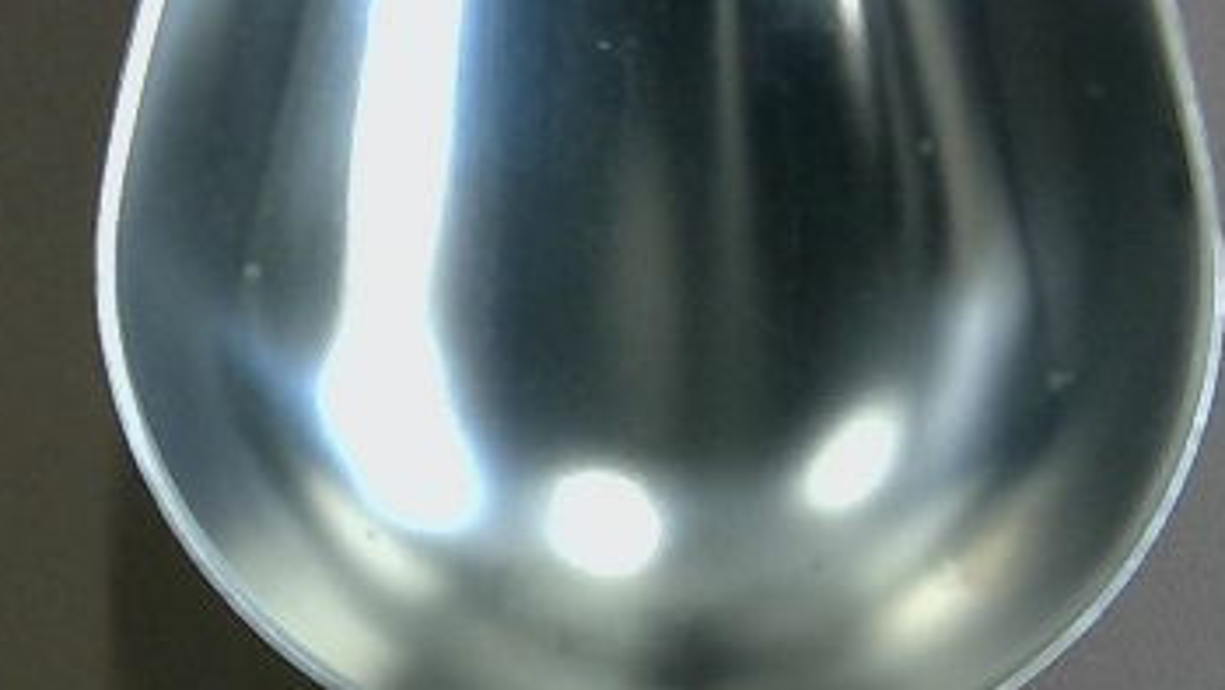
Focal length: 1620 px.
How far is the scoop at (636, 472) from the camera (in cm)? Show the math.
True span: about 10.6 cm
Edge pixels: (145, 472), (1184, 472)
Span in the image = 1184 - 145 = 1039 px
Distance from the camera = focal length * true span / span in the image = 1620 * 10.6 / 1039 = 16.5 cm
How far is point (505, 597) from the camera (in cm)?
16.3
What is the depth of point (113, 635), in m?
0.182
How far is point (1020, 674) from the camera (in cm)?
16.0
